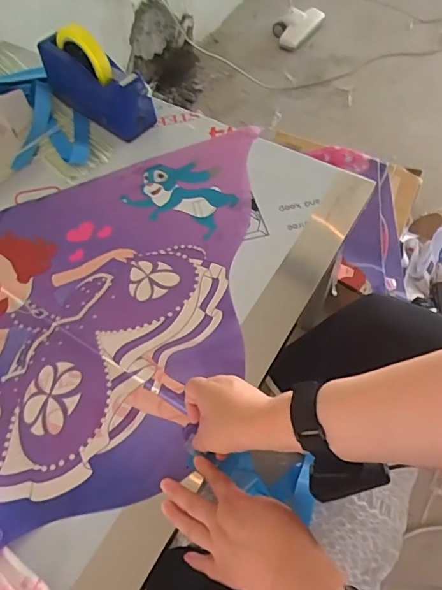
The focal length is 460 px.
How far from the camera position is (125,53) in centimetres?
127.7

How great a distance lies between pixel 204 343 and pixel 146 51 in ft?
3.66

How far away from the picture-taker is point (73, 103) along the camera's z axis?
0.79 m

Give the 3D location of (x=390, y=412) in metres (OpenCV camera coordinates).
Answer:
(0.126, 0.087, 0.341)

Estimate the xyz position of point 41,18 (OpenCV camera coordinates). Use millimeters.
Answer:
(-426, -656, 1095)

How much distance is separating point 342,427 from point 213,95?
4.353 feet

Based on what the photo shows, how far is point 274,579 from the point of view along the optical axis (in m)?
0.36

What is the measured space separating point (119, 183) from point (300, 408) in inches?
18.53

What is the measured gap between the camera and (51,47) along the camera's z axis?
73.9 centimetres

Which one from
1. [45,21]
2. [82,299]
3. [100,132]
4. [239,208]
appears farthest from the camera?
[45,21]

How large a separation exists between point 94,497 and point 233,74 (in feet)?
4.61

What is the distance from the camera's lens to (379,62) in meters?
1.48

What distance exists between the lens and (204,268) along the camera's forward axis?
2.057ft

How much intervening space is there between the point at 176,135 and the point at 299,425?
1.816 feet

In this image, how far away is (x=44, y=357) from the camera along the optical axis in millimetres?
567

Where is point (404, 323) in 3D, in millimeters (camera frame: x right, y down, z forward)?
(218, 34, 548)

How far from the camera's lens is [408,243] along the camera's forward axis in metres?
1.15

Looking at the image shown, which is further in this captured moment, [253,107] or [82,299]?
[253,107]

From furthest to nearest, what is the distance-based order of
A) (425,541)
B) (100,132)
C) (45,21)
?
(45,21) > (425,541) > (100,132)

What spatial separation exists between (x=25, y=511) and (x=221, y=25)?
65.57 inches

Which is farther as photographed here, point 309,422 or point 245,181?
point 245,181

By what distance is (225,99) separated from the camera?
1.46 m

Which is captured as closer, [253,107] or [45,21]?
[45,21]
